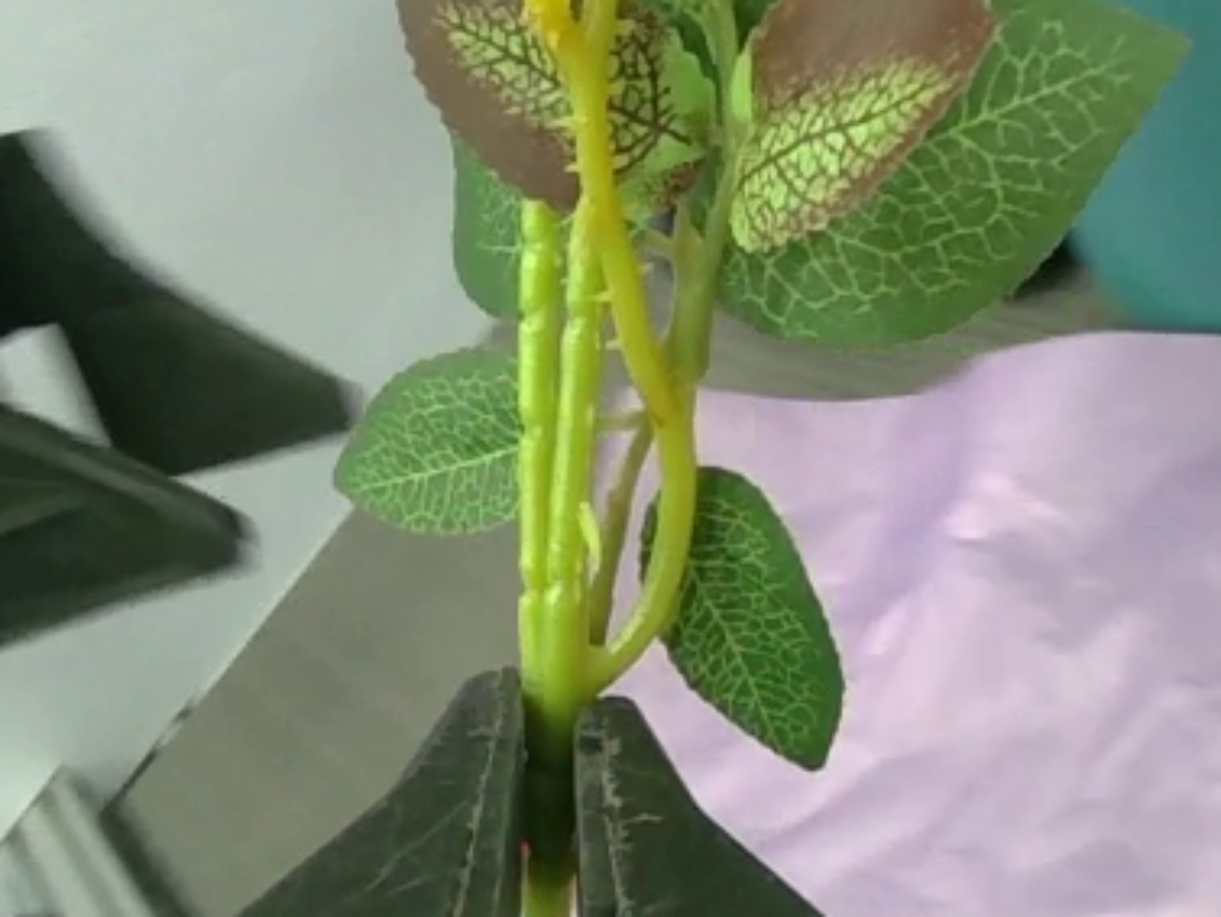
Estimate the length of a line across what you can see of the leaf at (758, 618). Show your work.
Actual span ≈ 1.6 cm
Opposite edges: (670, 656), (813, 595)
Span in pixels = √((813 - 670)² + (656 - 595)²) = 155 px
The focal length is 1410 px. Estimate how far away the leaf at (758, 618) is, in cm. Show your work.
Distance from the camera = focal length · actual span / span in pixels = 1410 · 1.6 / 155 = 14.6 cm
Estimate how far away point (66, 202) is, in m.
0.365
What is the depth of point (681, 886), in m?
0.090
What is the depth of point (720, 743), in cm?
54.3
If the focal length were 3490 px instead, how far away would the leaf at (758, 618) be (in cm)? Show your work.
Distance from the camera = focal length · actual span / span in pixels = 3490 · 1.6 / 155 = 36.0 cm
